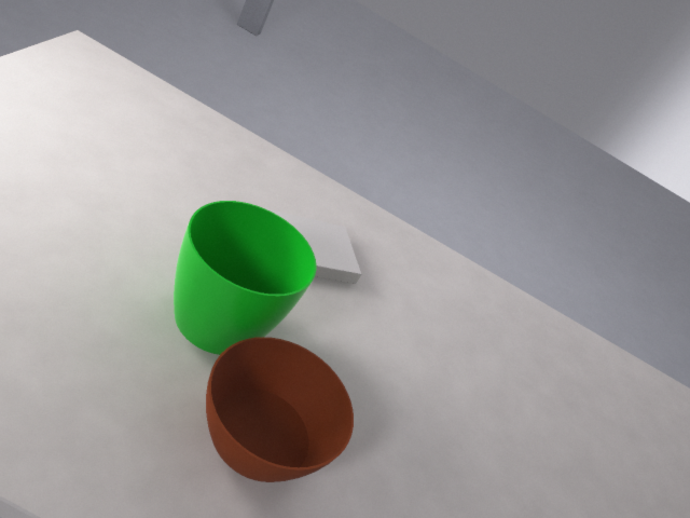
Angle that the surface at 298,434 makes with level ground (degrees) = 0
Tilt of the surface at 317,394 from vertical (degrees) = 20
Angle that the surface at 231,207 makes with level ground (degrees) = 87
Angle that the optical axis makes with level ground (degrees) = 34
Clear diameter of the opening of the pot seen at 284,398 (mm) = 156
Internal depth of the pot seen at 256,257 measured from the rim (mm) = 127
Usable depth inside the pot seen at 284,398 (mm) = 64
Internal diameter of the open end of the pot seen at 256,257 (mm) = 147
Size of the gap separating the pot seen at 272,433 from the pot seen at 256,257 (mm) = 9
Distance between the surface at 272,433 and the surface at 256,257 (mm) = 224
